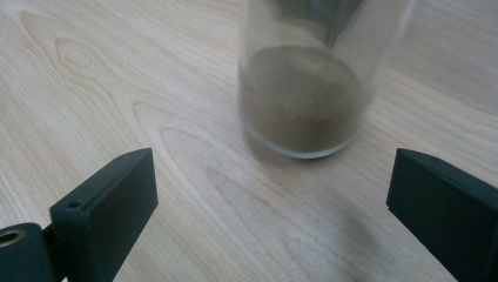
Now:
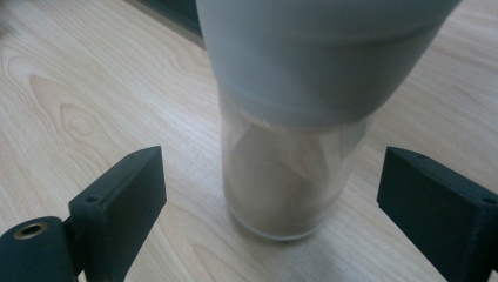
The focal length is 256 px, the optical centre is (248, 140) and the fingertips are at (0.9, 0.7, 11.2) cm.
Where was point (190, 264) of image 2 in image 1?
[204, 189]
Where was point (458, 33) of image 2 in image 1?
out of view
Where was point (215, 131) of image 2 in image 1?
[226, 60]
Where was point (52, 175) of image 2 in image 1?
[49, 107]
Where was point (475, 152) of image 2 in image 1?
out of view
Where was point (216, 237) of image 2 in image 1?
[231, 162]
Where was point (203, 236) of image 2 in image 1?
[217, 161]
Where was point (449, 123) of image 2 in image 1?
[486, 48]
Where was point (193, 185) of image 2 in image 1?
[203, 111]
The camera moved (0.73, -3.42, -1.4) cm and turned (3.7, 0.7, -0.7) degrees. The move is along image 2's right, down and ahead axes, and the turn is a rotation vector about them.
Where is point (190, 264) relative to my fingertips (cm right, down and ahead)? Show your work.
In image 1: (204, 189)
Lens distortion: small
Corrected for the turn = (204, 189) rotated by (-3.7, -0.7, 0.7) degrees = (199, 206)
Shift in y = 206 - 264 = -58 px
Pixels from centre = 206 - 140 = 66 px
Depth = (focal length * move down - pixels from centre * move ahead) / shift = (256 * (-3.42) - 66 * (-1.4)) / (-58) = (-875.52 - (-92.4)) / (-58) = -783.12 / (-58) = 13.5 cm
Right of the camera = (x - centre x) * depth / focal length = (190 - 248) * 13.5 / 256 = -3.1 cm
Down from the camera = (y - centre y) * depth / focal length = (264 - 140) * 13.5 / 256 = 6.5 cm
From the fingertips = (right, down, depth) - fingertips = (-3.1, 6.5, 13.5) - (0.9, 0.7, 11.2) = (-4.0, 5.8, 2.3) cm
Between the fingers? no
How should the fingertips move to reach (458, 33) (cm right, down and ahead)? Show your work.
In image 1: out of view, so can't triangulate
Depth ≈ 23.1 cm
Right of the camera ≈ 19.1 cm
Down from the camera ≈ -9.8 cm
From the fingertips = (right, down, depth) - fingertips = (19.1, -9.8, 23.1) - (0.9, 0.7, 11.2) = (18.2, -10.5, 11.9) cm
Between the fingers? no
